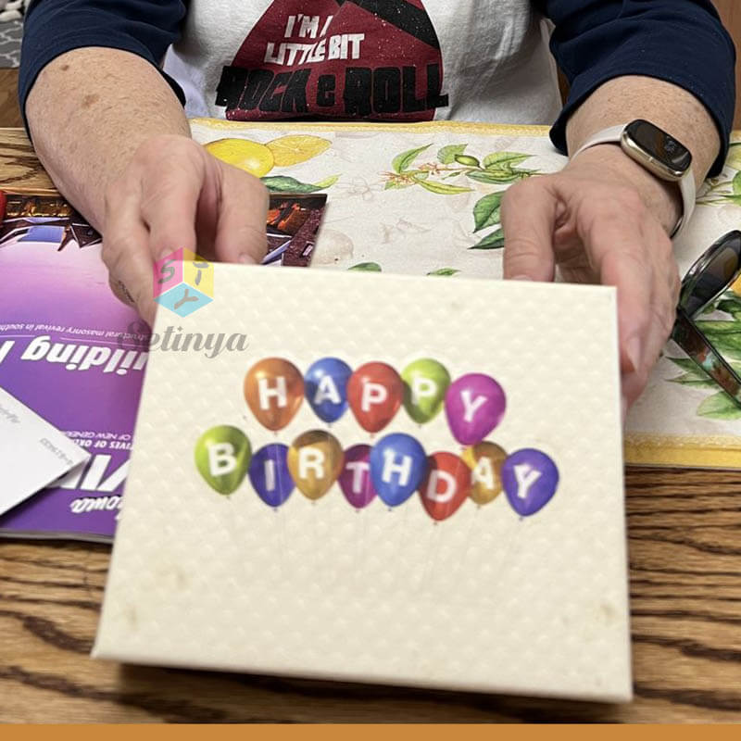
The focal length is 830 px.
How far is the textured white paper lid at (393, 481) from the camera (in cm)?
38.5
